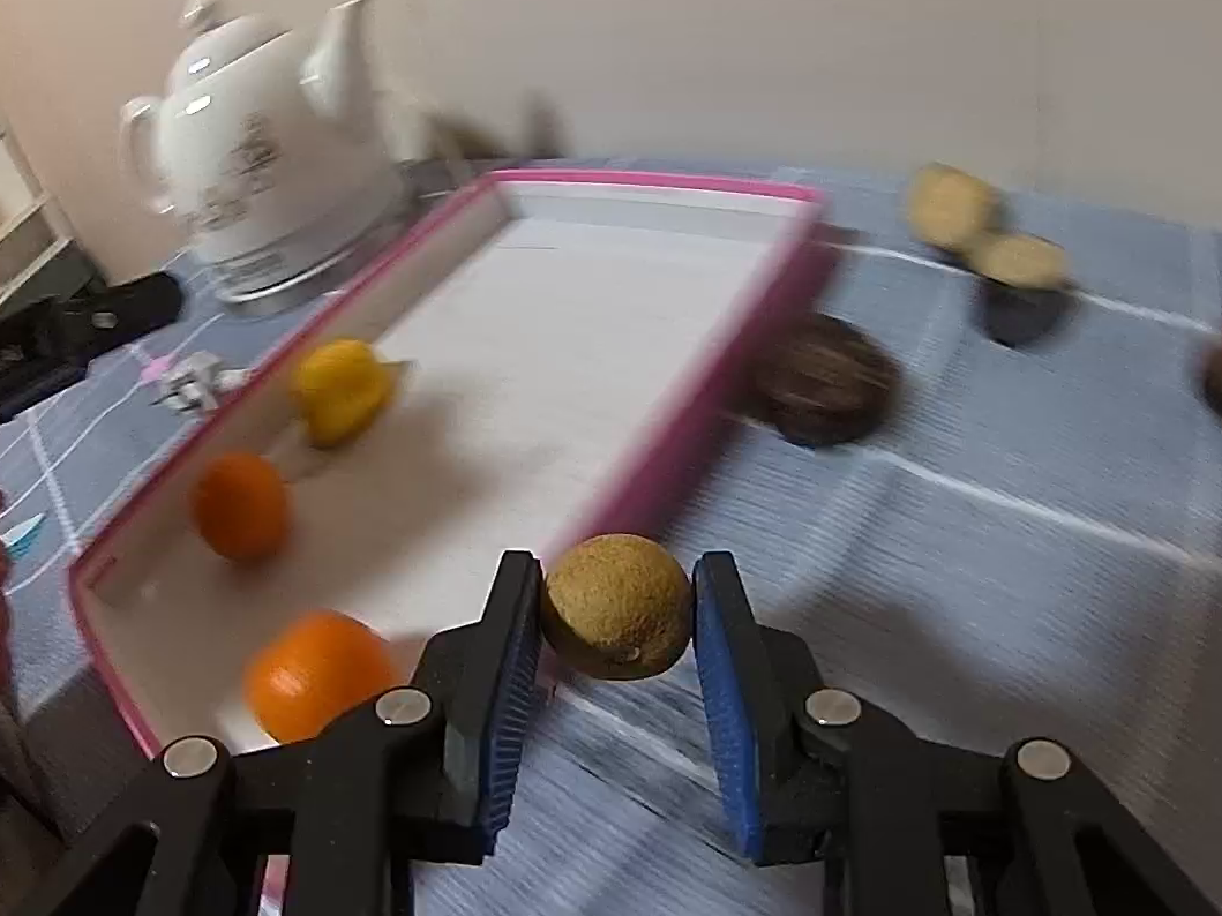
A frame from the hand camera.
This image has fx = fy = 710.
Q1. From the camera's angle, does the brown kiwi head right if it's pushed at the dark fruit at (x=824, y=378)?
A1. Yes.

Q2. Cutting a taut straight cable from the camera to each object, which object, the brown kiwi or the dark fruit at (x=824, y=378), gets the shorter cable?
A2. The brown kiwi.

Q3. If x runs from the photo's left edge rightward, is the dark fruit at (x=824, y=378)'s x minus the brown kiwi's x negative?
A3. No.

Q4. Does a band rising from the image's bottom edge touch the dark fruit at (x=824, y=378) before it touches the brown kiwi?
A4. No.

